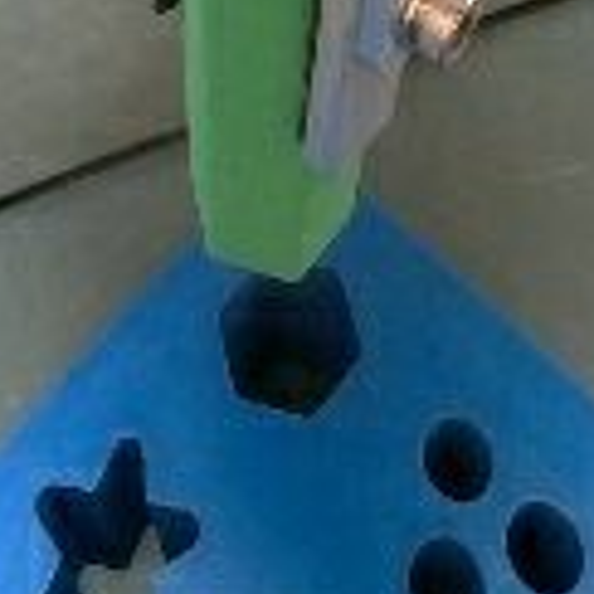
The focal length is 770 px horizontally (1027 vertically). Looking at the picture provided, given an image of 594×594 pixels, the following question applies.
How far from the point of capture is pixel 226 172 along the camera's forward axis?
0.152 m

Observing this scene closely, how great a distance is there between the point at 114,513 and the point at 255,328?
2.54 inches

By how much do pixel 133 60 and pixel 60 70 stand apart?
1.21 inches

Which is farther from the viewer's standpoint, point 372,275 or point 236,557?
point 372,275

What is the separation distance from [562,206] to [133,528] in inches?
7.45

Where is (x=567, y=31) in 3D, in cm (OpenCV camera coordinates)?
(12.2, -9.1, 35.5)

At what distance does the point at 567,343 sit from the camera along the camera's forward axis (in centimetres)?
28.7

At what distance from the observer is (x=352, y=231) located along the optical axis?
0.810ft

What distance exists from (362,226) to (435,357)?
1.59 inches

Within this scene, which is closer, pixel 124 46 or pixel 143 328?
pixel 143 328

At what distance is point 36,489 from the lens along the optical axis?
21.1cm

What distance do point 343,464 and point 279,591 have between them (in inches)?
1.22

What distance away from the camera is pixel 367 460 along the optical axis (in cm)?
21.5

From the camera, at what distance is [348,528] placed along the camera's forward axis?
20.7 centimetres

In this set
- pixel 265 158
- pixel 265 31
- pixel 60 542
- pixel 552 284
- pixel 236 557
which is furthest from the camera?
pixel 552 284

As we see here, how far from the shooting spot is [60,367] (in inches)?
11.11

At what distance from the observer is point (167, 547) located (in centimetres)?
22.5

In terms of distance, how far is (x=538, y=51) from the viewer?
0.349 m

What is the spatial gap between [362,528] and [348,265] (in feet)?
0.206

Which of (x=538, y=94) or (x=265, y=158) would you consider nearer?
(x=265, y=158)

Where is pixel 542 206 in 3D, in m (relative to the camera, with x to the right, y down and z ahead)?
(0.096, -0.027, 0.313)

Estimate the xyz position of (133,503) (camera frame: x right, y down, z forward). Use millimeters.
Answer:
(-51, 48, 239)

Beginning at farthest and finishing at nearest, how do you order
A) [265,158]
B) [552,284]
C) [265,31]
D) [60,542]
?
[552,284] > [60,542] > [265,158] > [265,31]
